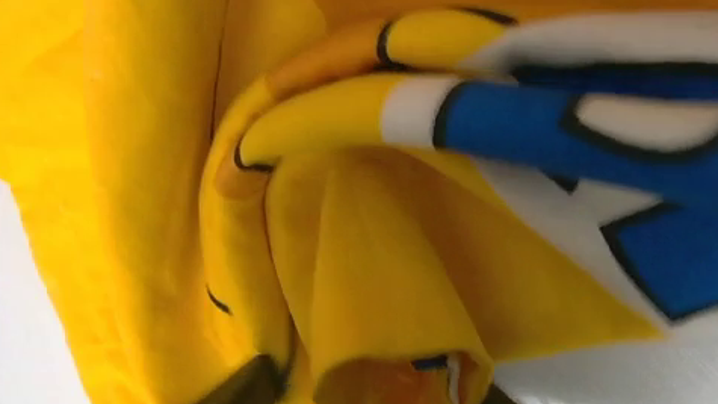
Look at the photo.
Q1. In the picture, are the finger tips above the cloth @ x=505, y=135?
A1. no

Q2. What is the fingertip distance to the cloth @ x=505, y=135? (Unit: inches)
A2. 3.0 inches

